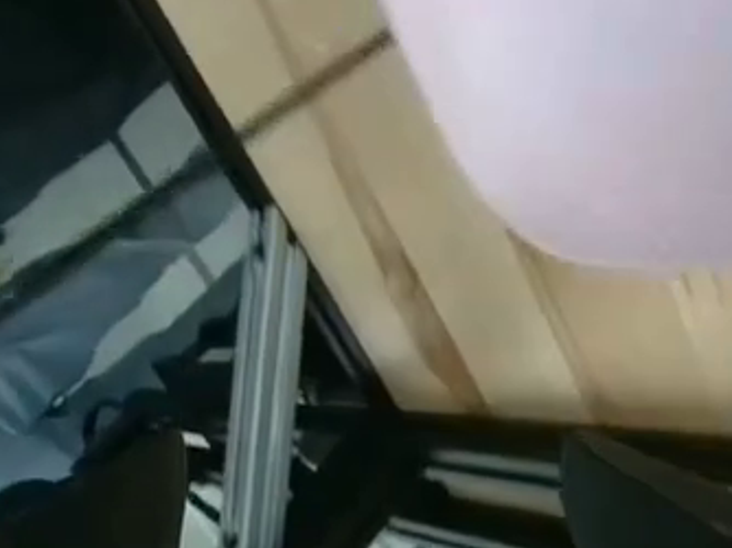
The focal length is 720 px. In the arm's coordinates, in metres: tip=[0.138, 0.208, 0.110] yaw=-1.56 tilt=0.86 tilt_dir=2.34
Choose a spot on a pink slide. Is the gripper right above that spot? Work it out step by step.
Pink slide: at (715, 104)
Where the gripper would land: (697, 115)
Offset right in the image ≈ 0.003 m
Offset up in the image ≈ 0.004 m
Image right, in the arm's axes = (cos(yaw), sin(yaw)) = (cos(-1.56), sin(-1.56)) = (0.011, -1.000)
Image up, in the arm's axes = (-sin(yaw), cos(yaw)) = (1.000, 0.011)
Move = offset right · image right + offset up · image up = 0.003 · (0.011, -1.000) + 0.004 · (1.000, 0.011) = (0.004, -0.003) m
New position = tip + move = (0.138, 0.208) + (0.004, -0.003) = (0.142, 0.205) m
Distance to move = √(0.004² + (-0.003)²) = 0.005 m
Lined up (within 0.02 m)? 0.005 < 0.02, so yes
